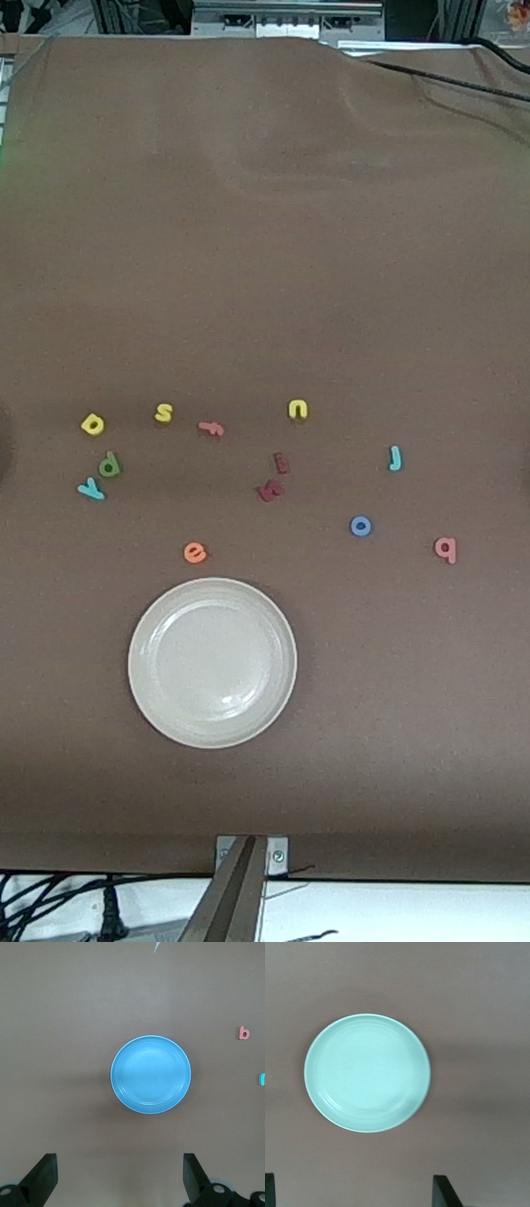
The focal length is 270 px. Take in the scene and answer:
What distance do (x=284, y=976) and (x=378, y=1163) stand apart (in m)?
0.362

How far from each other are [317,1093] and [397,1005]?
0.629 ft

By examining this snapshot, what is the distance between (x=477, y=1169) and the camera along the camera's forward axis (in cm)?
52.4

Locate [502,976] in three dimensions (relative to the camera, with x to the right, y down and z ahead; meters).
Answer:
(0.157, -0.147, 0.421)

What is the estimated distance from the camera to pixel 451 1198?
0.397ft

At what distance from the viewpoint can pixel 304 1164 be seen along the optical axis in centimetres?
49.3

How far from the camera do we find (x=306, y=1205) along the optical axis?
52.3cm

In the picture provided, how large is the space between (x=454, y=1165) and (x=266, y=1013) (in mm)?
429

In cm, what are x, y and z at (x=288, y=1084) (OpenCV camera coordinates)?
(-18.7, 1.8, 44.4)

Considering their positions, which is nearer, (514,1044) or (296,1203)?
(514,1044)

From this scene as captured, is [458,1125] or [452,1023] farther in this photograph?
[458,1125]

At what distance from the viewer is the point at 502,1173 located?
53.1 centimetres

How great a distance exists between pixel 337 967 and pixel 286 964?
76mm

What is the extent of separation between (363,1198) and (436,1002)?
1.307 ft

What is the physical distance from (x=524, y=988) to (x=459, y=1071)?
0.157 meters

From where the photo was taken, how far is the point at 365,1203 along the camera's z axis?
53.0 centimetres

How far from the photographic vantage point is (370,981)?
406 mm

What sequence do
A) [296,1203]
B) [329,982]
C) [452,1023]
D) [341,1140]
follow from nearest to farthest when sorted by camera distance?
1. [329,982]
2. [452,1023]
3. [341,1140]
4. [296,1203]

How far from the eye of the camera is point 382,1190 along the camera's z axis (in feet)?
1.716

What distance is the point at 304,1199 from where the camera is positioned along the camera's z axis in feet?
1.698

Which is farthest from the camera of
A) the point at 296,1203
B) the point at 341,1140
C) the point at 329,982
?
the point at 296,1203

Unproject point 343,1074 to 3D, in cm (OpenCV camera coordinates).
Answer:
(-9.0, 0.0, 44.2)
